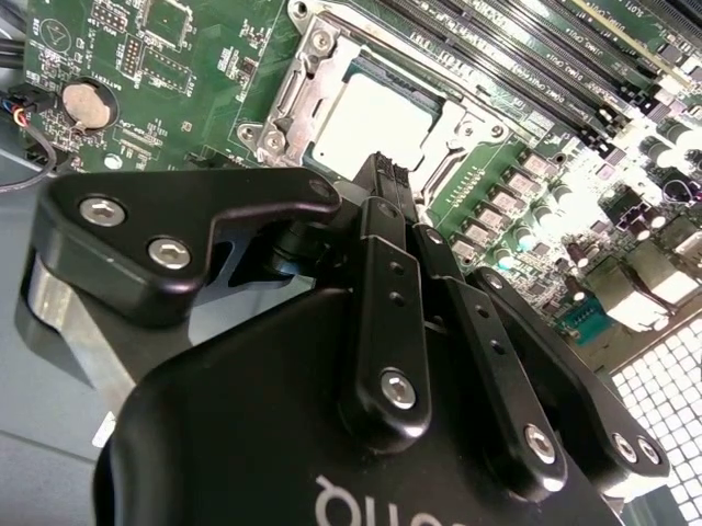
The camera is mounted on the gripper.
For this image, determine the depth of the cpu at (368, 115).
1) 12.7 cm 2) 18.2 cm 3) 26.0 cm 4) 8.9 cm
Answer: 2
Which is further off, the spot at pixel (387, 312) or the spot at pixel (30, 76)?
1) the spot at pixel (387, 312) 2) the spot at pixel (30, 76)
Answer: 2
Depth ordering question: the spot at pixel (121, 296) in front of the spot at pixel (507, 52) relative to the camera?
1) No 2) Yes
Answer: 2
